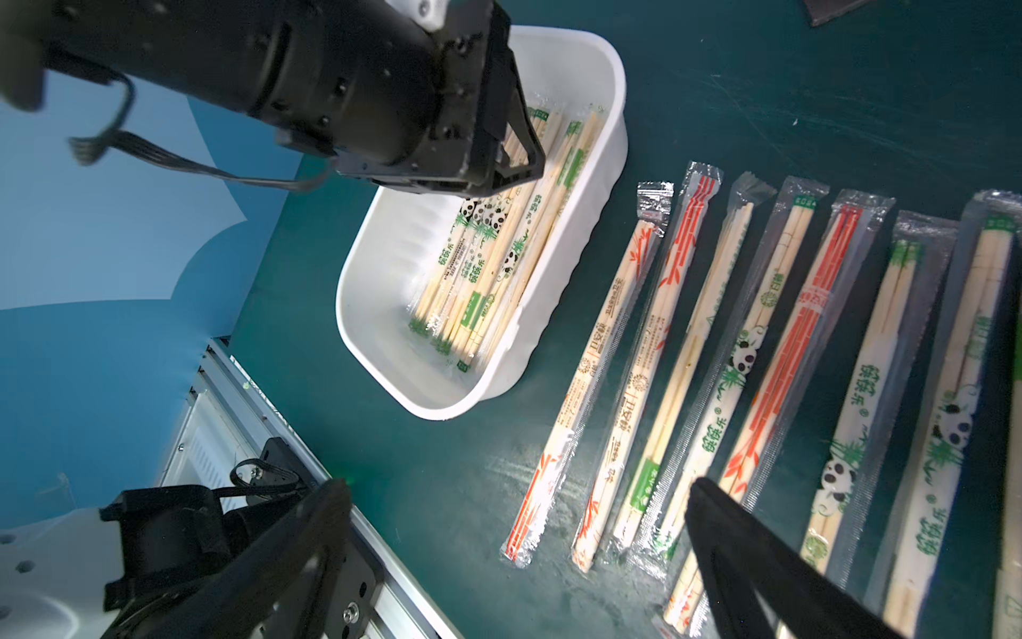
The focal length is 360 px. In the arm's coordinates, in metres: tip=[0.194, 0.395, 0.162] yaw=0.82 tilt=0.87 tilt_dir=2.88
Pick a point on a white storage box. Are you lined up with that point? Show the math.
White storage box: pixel (569, 63)
Going straight down, the gripper lands at: (627, 456)
Error right in the picture ≈ -0.010 m
Error up in the picture ≈ 0.241 m
Picture right, in the arm's axes = (cos(yaw), sin(yaw)) = (cos(0.82), sin(0.82)) = (0.682, 0.731)
Picture up, in the arm's axes = (-sin(yaw), cos(yaw)) = (-0.731, 0.682)
Move = error right × picture right + error up × picture up = -0.010 × (0.682, 0.731) + 0.241 × (-0.731, 0.682) = (-0.183, 0.157) m
New position = tip + move = (0.194, 0.395) + (-0.183, 0.157) = (0.011, 0.552) m
Distance to move = √((-0.183)² + 0.157²) = 0.241 m
Lined up (within 0.02 m)? 0.241 ≥ 0.02, so no
